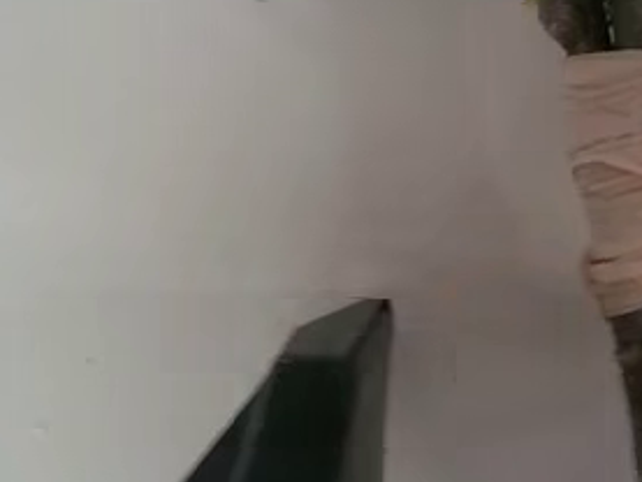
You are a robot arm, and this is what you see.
Depth order question: does point (334,269) come after point (640,239) going away from the camera? Answer yes or no. yes
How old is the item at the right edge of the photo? Can't tell from the photo.
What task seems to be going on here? It isn't clear, but the gripper may be moving near a wrapped, stick-like object on a pale surface.
Which is nearer in depth, point (596,200) or point (367,258)? Use a full sentence. Of point (596,200) and point (367,258), the one in front from the camera's view is point (596,200).
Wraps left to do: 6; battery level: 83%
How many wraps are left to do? There are 6 wraps left to do.
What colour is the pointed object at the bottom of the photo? It is a very dark, blackish green-grey.
Estimate the distance from the camera to the tan binding at (636,181). Use a full sentence. Relative to the camera, the tan binding at (636,181) sits at a depth of 8.5 cm.
